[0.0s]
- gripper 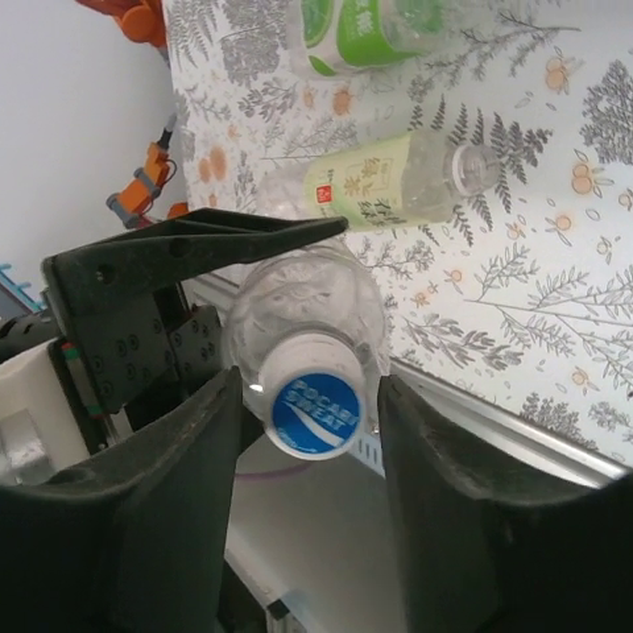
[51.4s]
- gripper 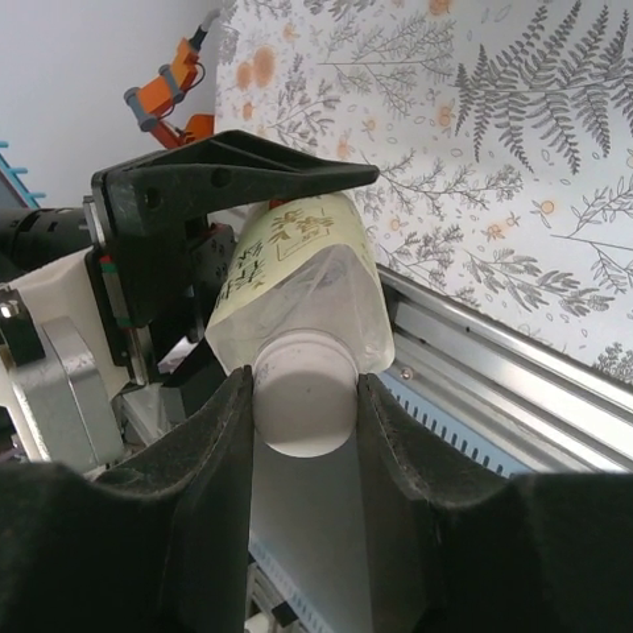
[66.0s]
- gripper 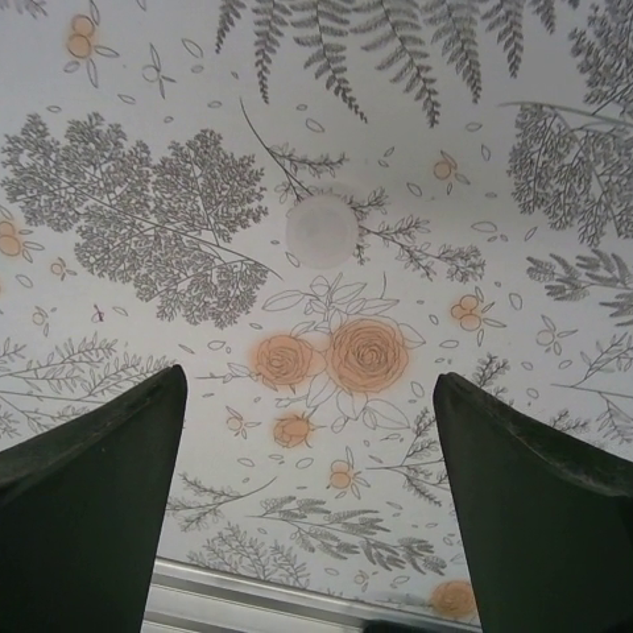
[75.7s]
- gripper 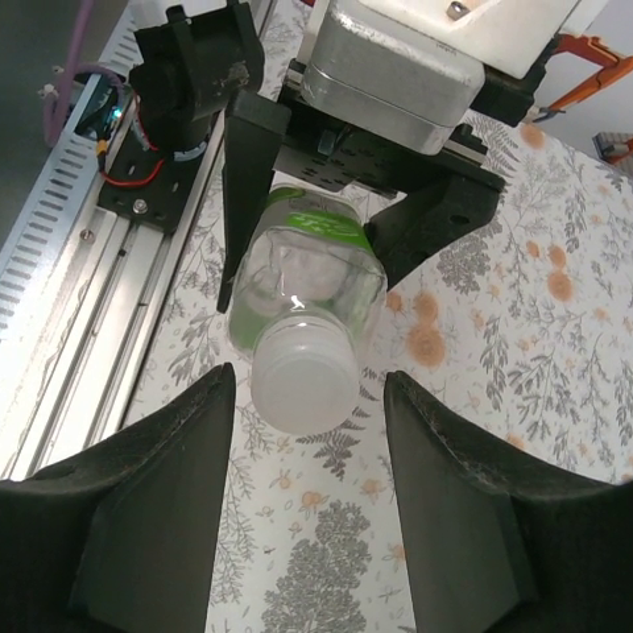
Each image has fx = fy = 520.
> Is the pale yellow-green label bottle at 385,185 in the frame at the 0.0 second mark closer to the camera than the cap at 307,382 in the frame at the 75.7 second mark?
No.
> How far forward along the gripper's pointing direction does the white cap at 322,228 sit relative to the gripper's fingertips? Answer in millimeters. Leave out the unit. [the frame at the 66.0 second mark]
100
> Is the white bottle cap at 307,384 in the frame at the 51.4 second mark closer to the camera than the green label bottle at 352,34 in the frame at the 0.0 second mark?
Yes.
